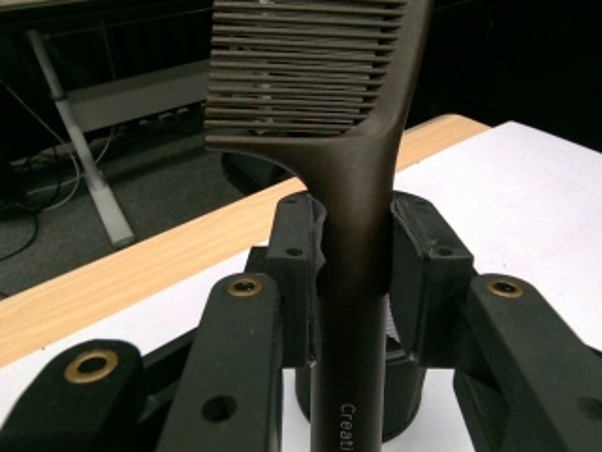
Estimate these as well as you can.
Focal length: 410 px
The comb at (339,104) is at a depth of 4.0 in.
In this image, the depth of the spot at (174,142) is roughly 76.4 in.
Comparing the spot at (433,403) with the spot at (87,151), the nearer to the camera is the spot at (433,403).
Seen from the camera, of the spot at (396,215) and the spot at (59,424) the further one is the spot at (396,215).
